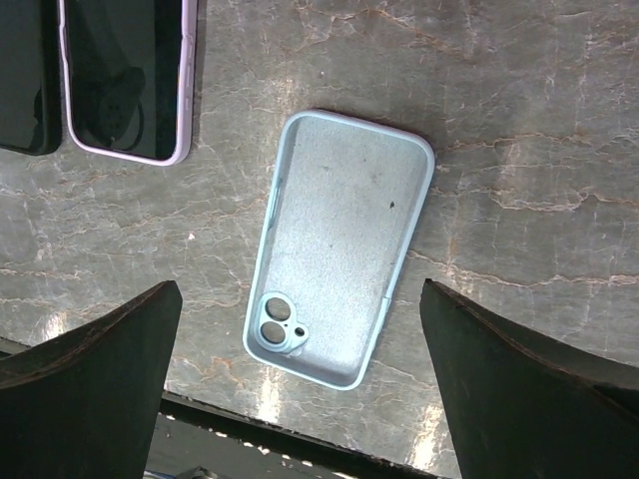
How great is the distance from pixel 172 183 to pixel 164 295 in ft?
0.453

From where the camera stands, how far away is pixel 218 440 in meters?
0.308

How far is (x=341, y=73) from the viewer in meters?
0.208

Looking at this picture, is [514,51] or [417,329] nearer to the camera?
[514,51]

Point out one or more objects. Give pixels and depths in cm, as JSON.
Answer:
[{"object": "pale blue phone case", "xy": [343, 230], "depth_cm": 23.3}, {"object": "lilac-rimmed phone", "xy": [128, 75], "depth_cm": 22.4}]

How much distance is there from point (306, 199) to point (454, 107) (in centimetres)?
8.6

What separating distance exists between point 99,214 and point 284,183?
0.131 metres

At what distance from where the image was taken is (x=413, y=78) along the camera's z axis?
201 millimetres

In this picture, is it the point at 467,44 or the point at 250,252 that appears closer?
the point at 467,44

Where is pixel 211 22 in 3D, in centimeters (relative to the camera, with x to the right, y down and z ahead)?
(-5.5, -11.0, 21.6)

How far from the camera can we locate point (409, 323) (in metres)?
0.241

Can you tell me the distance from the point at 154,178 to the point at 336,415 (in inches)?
7.35

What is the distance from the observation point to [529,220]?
0.208 meters

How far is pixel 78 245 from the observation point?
286mm

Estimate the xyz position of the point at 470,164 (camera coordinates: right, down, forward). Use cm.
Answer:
(7.2, -3.6, 20.7)

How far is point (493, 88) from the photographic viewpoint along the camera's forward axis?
0.194 m

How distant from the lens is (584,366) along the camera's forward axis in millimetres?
77

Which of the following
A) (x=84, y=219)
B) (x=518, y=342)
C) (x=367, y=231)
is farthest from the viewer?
(x=84, y=219)
